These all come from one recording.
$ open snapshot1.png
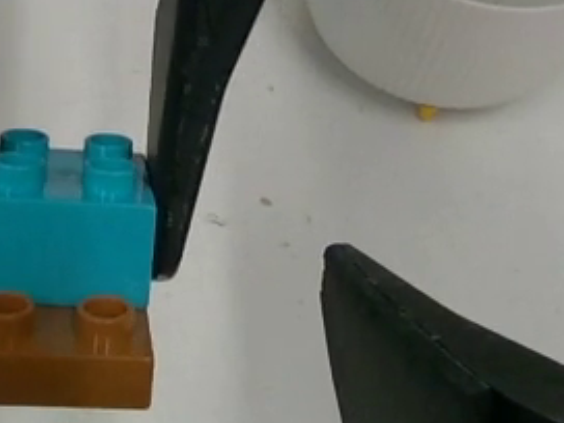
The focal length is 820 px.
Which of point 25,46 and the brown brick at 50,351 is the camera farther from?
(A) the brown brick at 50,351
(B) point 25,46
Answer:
B
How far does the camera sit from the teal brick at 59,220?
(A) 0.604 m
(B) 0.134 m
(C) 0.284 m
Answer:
B
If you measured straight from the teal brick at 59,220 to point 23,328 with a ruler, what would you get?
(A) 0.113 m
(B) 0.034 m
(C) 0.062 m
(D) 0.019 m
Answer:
D
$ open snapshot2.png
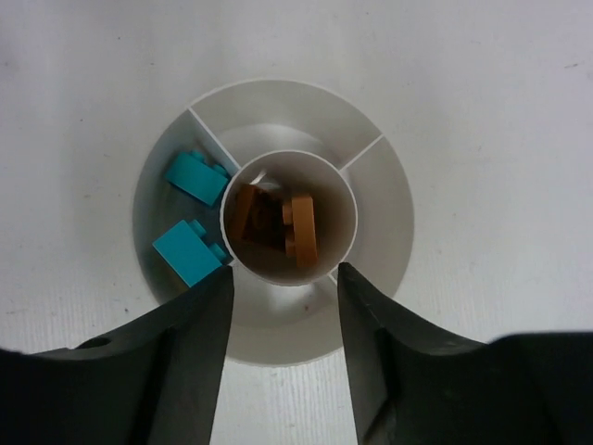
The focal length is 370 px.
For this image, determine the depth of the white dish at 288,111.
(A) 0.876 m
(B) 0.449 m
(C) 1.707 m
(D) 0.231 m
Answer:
D
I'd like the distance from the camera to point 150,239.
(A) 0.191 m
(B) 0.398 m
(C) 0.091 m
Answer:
A
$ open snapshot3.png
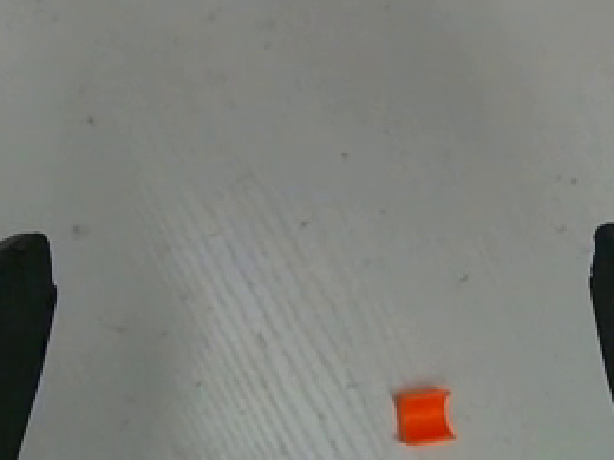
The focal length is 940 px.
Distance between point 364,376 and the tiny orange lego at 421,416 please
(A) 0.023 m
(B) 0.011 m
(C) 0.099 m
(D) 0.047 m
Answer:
A
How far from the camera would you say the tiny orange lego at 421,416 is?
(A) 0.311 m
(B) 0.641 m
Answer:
A
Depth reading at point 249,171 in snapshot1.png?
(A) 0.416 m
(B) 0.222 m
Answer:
A
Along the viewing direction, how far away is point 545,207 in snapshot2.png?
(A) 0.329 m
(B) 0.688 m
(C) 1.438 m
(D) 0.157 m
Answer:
A
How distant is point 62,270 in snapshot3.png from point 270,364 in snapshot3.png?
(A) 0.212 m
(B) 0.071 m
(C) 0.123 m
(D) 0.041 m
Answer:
B
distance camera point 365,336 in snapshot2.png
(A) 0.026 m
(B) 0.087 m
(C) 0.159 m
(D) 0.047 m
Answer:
B
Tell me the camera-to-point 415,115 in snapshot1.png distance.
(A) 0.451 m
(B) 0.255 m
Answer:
A
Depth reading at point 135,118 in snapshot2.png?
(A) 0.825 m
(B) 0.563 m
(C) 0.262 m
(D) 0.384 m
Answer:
C
